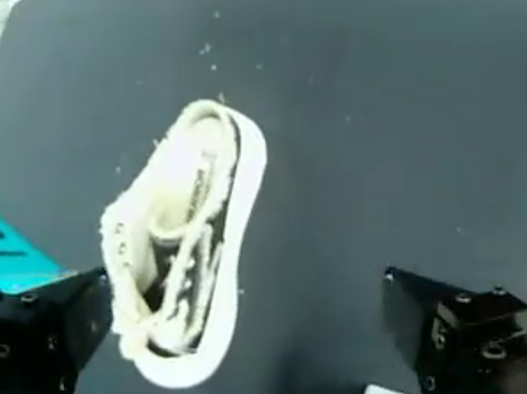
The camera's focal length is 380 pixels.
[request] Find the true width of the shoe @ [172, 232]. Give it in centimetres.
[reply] 11 cm
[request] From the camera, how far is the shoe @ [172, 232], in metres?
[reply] 0.29 m
